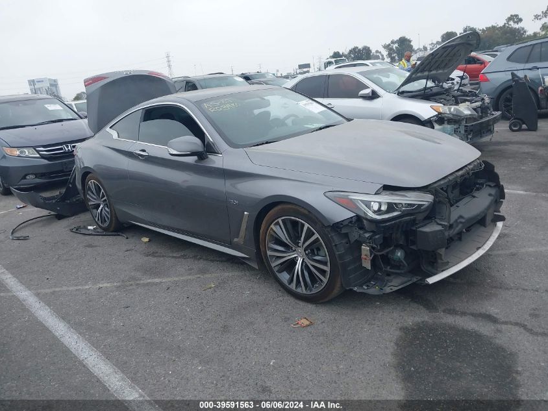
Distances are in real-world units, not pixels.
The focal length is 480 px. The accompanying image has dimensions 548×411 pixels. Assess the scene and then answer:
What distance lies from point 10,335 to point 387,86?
733 centimetres

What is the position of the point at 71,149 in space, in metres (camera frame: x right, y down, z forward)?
(-3.52, -0.97, 8.39)

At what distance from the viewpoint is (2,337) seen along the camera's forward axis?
3.83 meters

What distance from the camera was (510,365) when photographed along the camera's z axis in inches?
112

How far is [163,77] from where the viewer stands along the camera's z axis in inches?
316

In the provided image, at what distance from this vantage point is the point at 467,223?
3.59 m

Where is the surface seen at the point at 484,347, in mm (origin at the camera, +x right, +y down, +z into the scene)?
(1323, 893, 3028)

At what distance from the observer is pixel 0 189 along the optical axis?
9121 mm

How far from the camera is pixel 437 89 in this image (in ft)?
28.6

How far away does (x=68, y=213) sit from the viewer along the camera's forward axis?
6947 mm

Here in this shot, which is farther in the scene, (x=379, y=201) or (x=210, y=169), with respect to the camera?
(x=210, y=169)

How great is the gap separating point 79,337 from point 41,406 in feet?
2.53

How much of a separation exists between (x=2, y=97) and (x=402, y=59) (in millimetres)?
12419

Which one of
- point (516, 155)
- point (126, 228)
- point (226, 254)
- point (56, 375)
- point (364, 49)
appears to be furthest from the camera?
point (364, 49)

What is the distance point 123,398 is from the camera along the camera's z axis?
2923 mm

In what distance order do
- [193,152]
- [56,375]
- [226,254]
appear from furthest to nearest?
1. [226,254]
2. [193,152]
3. [56,375]

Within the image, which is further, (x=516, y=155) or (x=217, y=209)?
(x=516, y=155)

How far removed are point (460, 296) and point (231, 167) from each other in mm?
2084

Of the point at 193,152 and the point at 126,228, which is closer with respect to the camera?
the point at 193,152

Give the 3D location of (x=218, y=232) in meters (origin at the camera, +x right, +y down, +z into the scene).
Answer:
(-0.50, 0.24, 4.32)

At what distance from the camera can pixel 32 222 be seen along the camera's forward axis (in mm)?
7087

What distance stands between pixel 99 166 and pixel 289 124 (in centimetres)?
245

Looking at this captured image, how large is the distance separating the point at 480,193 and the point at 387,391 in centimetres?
202
